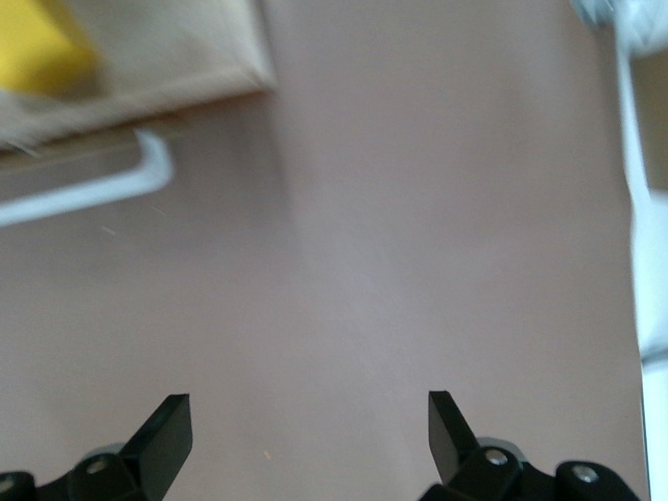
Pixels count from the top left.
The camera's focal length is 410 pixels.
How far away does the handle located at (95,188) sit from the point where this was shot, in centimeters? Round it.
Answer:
Roughly 39 cm
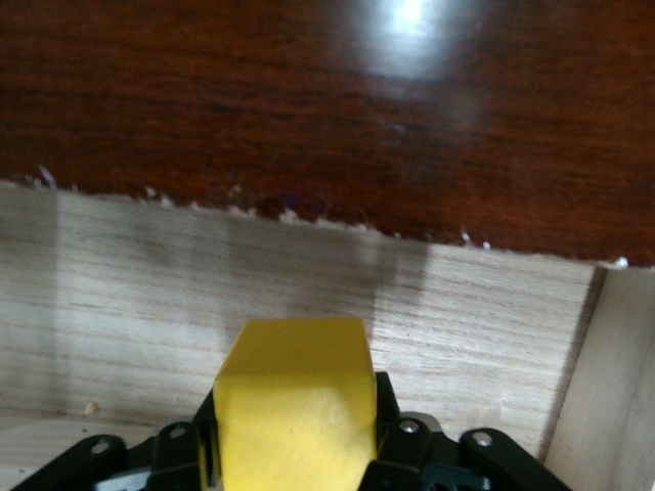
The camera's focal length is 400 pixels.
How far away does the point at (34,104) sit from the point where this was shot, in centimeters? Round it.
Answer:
Roughly 8 cm
